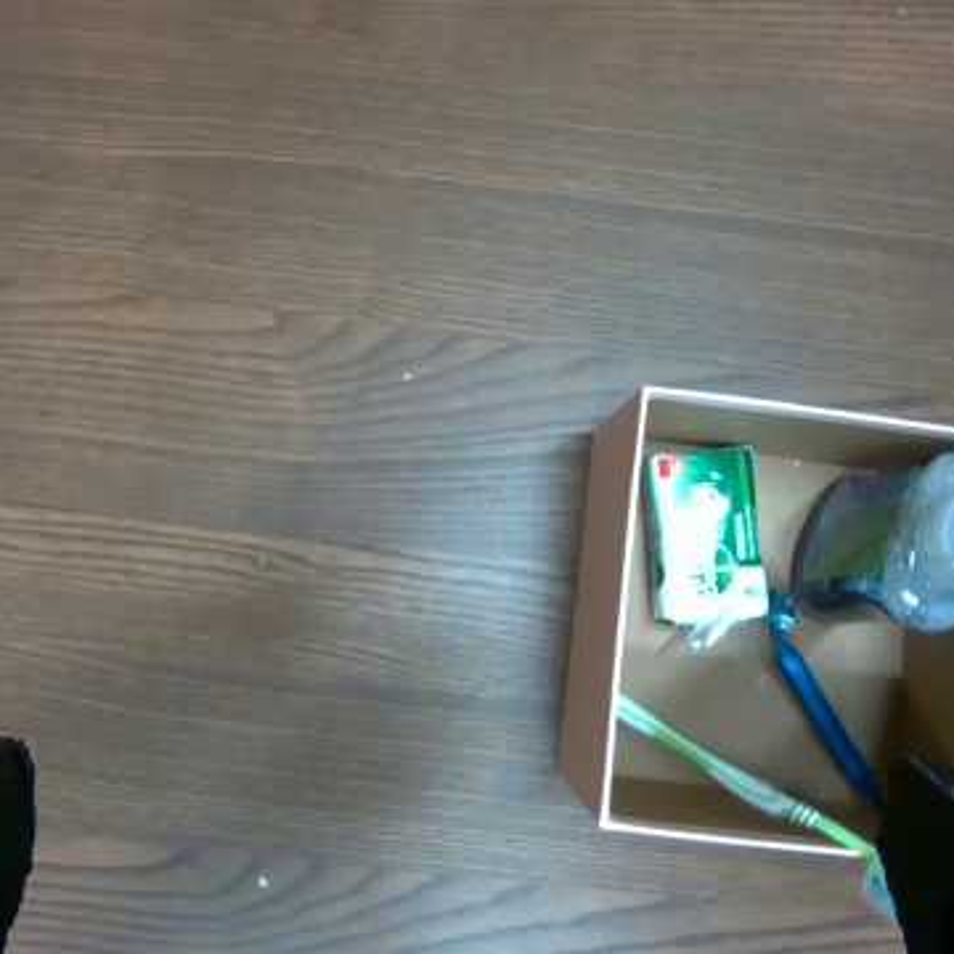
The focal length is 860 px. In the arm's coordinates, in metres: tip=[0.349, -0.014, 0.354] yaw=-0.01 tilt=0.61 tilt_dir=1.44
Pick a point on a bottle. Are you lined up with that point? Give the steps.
Bottle: at (920, 539)
Spot straight below the gripper: (407, 645)
Gap right in the image ≈ 0.213 m
Gap up in the image ≈ 0.051 m
Image right, in the arm's axes = (cos(yaw), sin(yaw)) = (cos(-0.01), sin(-0.01)) = (1.000, -0.010)
Image up, in the arm's axes = (-sin(yaw), cos(yaw)) = (0.010, 1.000)
Move = gap right × image right + gap up × image up = 0.213 × (1.000, -0.010) + 0.051 × (0.010, 1.000) = (0.214, 0.049) m
New position = tip + move = (0.349, -0.014) + (0.214, 0.049) = (0.563, 0.035) m
Distance to move = √(0.214² + 0.049²) = 0.220 m
Lined up (within 0.02 m)? 0.220 ≥ 0.02, so no
